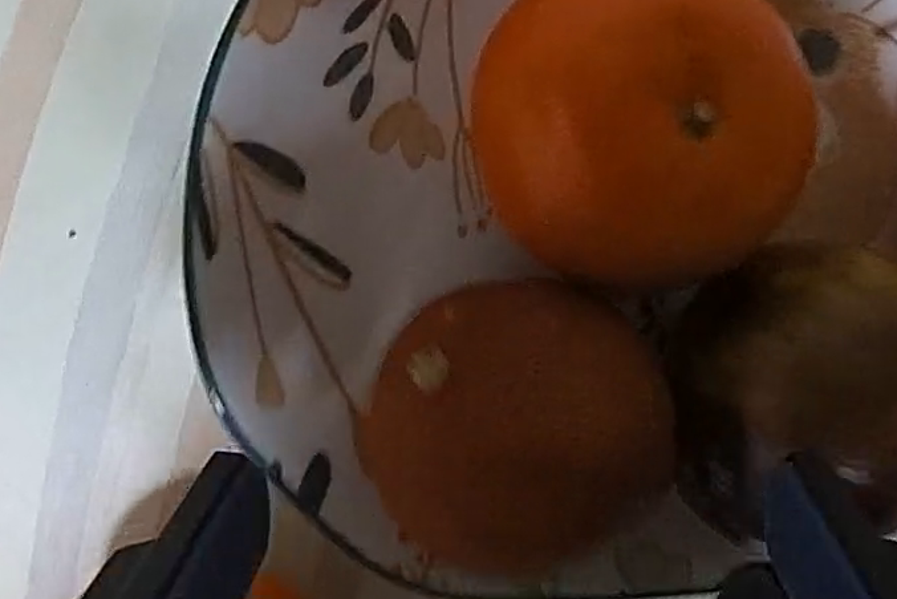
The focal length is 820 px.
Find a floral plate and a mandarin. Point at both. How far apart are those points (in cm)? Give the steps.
Floral plate: pixel (333, 171), depth ≈ 15.5 cm
Mandarin: pixel (642, 105), depth ≈ 12.4 cm
Offset across the image ≈ 5.5 cm
Depth offset = 15.5 − 12.4 = 3.1 cm
Total distance = √(offset across the image² + depth offset²) = √(5.5² + 3.1²) = 6.3 cm
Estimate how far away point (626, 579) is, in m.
0.165
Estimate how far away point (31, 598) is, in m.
0.158
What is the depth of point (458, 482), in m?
0.121
